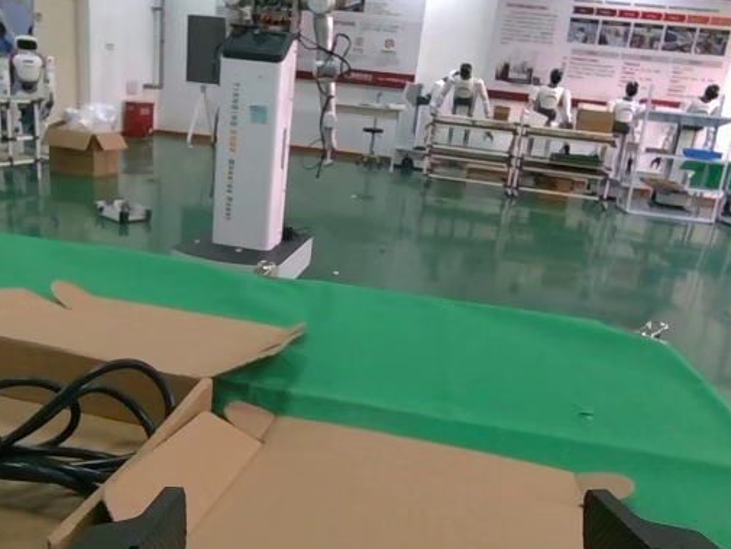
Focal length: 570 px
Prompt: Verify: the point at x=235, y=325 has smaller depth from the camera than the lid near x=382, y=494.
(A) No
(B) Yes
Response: A

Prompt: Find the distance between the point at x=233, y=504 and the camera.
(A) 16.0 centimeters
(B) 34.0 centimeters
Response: B

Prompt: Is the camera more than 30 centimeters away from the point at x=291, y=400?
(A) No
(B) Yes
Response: B

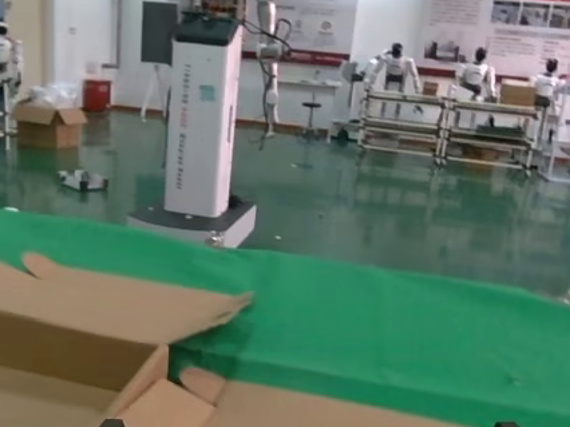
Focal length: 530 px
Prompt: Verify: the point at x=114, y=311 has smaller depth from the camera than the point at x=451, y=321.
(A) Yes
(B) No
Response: A

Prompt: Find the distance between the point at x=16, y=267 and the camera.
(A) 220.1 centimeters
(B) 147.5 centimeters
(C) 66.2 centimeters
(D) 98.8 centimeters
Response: C

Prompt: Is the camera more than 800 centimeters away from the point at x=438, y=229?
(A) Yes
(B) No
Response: B

